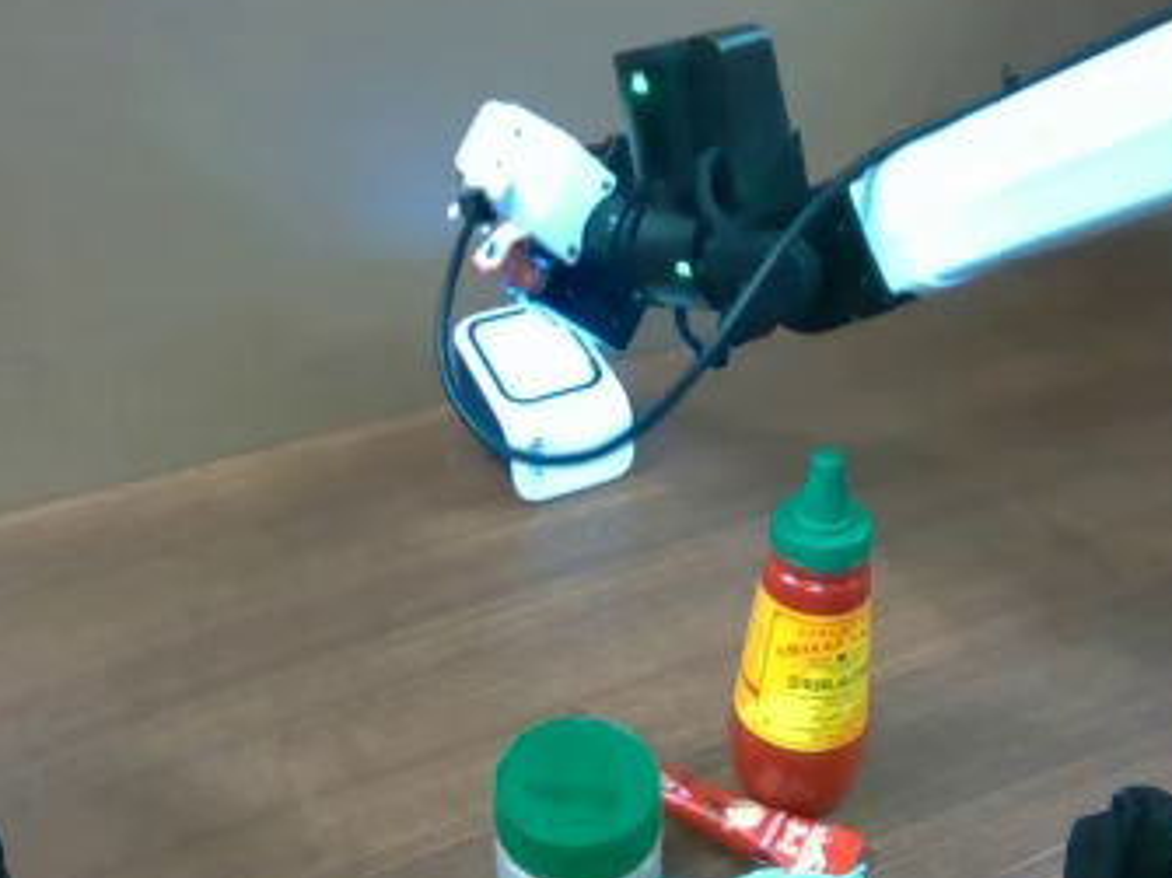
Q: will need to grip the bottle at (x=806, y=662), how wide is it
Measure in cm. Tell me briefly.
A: The physical width of the bottle at (x=806, y=662) comes out to 4.9 centimetres.
